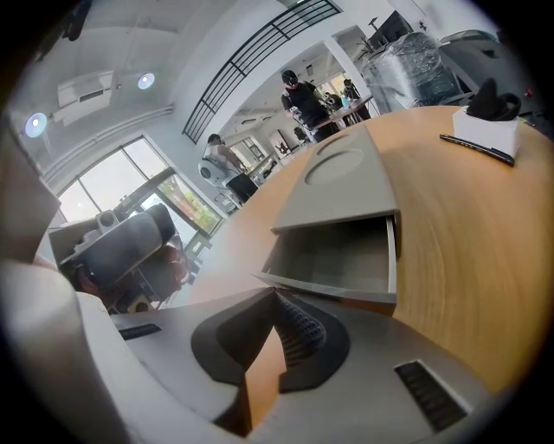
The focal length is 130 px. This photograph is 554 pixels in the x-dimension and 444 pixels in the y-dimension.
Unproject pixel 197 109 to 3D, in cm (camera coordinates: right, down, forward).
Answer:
(-297.6, -417.0, 358.6)

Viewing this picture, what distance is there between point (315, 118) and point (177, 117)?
19.883ft

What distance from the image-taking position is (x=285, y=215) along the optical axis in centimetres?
15.6

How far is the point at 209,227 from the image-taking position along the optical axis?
481.1cm

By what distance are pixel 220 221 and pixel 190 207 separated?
1.300m

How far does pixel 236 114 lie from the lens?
3.724 metres

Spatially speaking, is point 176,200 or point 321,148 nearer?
point 321,148

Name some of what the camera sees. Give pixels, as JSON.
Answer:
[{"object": "drawer", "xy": [342, 256]}, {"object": "box", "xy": [346, 181]}]

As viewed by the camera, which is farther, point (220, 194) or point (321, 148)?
point (220, 194)

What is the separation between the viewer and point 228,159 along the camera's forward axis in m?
1.910

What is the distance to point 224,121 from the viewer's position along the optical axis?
12.508ft

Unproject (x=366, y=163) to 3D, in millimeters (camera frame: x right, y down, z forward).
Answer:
(100, -63, 122)

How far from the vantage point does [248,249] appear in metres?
0.311

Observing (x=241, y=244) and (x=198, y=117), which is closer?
(x=241, y=244)

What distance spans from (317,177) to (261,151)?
822.1 cm

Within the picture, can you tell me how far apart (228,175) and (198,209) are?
3.487m

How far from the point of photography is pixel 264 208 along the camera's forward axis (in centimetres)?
43.4

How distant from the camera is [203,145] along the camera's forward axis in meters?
4.578
